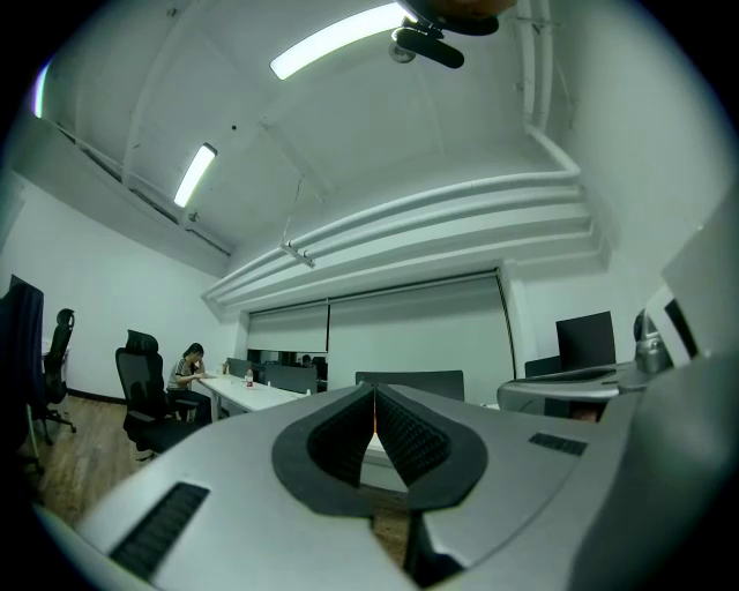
In the real scene, the point at (290, 161) and the point at (308, 360) are separated by 2.55m, point to point.
Judging by eye, the point at (290, 161) is 1.63m from the camera.
The camera sees the point at (273, 353) at a depth of 2.54m.
Of the pair the point at (247, 286) and the point at (351, 221), the one farther out is the point at (247, 286).
The point at (241, 334) is at a depth of 2.66m.
The range from the camera to the point at (308, 360) is 2.25m.
The estimated depth of the point at (219, 226) from the camera is 2.71m.
